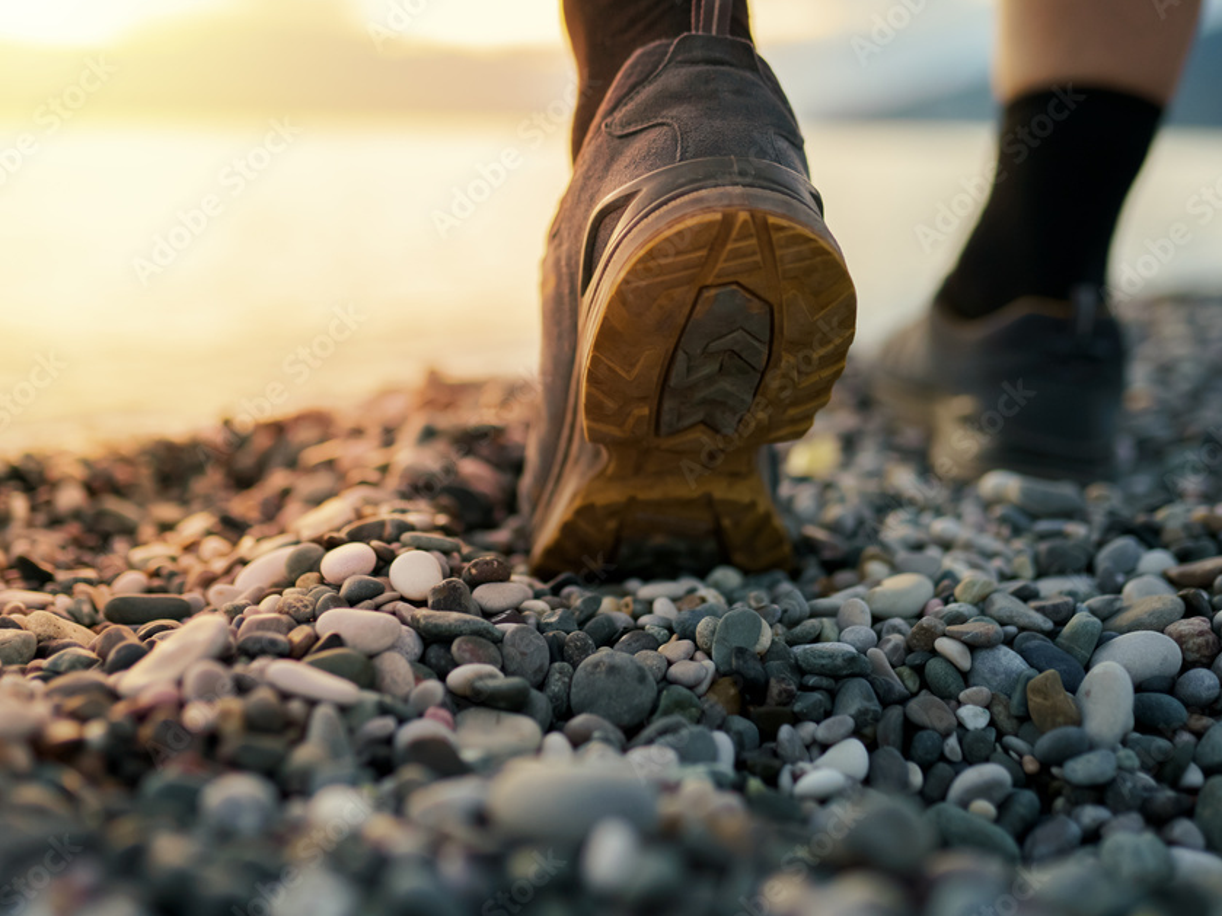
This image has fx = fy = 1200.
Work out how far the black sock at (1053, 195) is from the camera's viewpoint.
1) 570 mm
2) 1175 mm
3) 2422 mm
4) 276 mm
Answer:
1)
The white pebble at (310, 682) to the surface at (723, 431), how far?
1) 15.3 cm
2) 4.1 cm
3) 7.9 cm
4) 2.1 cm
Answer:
1)
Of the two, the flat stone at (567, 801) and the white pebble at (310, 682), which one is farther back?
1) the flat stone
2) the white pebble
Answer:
2)
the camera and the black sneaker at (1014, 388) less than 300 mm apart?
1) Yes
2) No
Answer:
2)
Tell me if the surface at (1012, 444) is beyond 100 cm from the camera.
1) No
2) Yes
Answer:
1)
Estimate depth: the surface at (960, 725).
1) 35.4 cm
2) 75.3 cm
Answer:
1)
